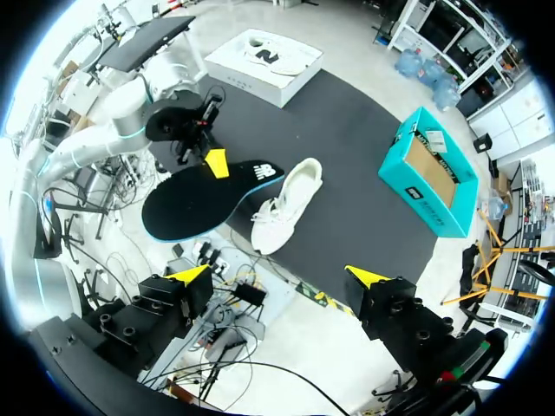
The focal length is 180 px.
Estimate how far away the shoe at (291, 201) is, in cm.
46.4
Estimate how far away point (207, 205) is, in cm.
20.4
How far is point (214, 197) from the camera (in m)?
0.218
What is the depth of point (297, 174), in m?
0.487
